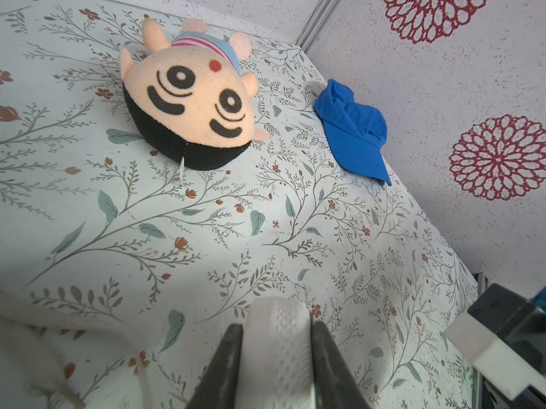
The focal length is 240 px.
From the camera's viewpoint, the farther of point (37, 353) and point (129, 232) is point (129, 232).
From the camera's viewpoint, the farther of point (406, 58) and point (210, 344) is point (406, 58).
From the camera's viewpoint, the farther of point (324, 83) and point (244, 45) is point (324, 83).
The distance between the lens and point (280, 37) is 0.616 meters.
